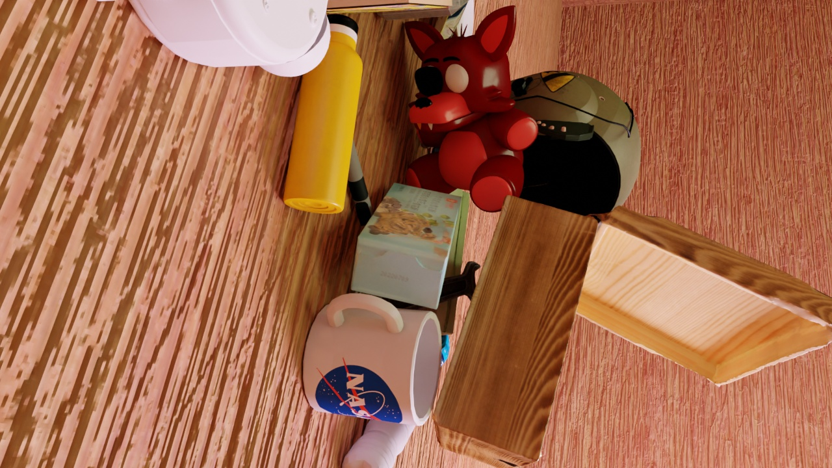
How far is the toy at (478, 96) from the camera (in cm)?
63.9
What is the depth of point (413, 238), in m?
0.528
